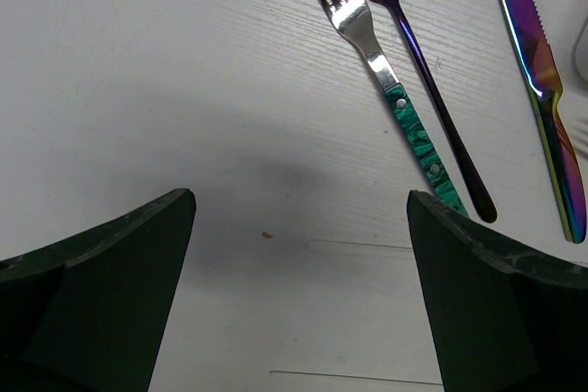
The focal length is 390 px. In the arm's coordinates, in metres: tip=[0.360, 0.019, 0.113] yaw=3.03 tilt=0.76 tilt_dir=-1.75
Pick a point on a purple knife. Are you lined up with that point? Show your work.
Purple knife: pixel (541, 61)
Going straight down, the gripper lands at: (294, 161)
Gap right in the picture ≈ 0.152 m
Gap up in the picture ≈ 0.063 m
Picture right, in the arm's axes = (cos(yaw), sin(yaw)) = (cos(3.03), sin(3.03)) = (-0.994, 0.111)
Picture up, in the arm's axes = (-sin(yaw), cos(yaw)) = (-0.111, -0.994)
Move = gap right * picture right + gap up * picture up = 0.152 * (-0.994, 0.111) + 0.063 * (-0.111, -0.994) = (-0.158, -0.046) m
Goal = tip + move = (0.360, 0.019) + (-0.158, -0.046) = (0.202, -0.027) m
Length of the move = sqrt((-0.158)^2 + (-0.046)^2) = 0.165 m
Lined up (within 0.02 m)? 0.165 >= 0.02, so no
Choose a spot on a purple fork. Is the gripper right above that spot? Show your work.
Purple fork: pixel (422, 61)
Going straight down, the gripper lands at: (294, 161)
Gap right in the picture ≈ 0.077 m
Gap up in the picture ≈ 0.062 m
Picture right, in the arm's axes = (cos(yaw), sin(yaw)) = (cos(3.03), sin(3.03)) = (-0.994, 0.111)
Picture up, in the arm's axes = (-sin(yaw), cos(yaw)) = (-0.111, -0.994)
Move = gap right * picture right + gap up * picture up = 0.077 * (-0.994, 0.111) + 0.062 * (-0.111, -0.994) = (-0.083, -0.053) m
Goal = tip + move = (0.360, 0.019) + (-0.083, -0.053) = (0.277, -0.034) m
Length of the move = sqrt((-0.083)^2 + (-0.053)^2) = 0.098 m
Lined up (within 0.02 m)? 0.098 >= 0.02, so no
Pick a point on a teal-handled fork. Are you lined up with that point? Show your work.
Teal-handled fork: pixel (403, 107)
Going straight down, the gripper lands at: (294, 161)
Gap right in the picture ≈ 0.065 m
Gap up in the picture ≈ 0.034 m
Picture right, in the arm's axes = (cos(yaw), sin(yaw)) = (cos(3.03), sin(3.03)) = (-0.994, 0.111)
Picture up, in the arm's axes = (-sin(yaw), cos(yaw)) = (-0.111, -0.994)
Move = gap right * picture right + gap up * picture up = 0.065 * (-0.994, 0.111) + 0.034 * (-0.111, -0.994) = (-0.068, -0.027) m
Goal = tip + move = (0.360, 0.019) + (-0.068, -0.027) = (0.292, -0.008) m
Length of the move = sqrt((-0.068)^2 + (-0.027)^2) = 0.073 m
Lined up (within 0.02 m)? 0.073 >= 0.02, so no
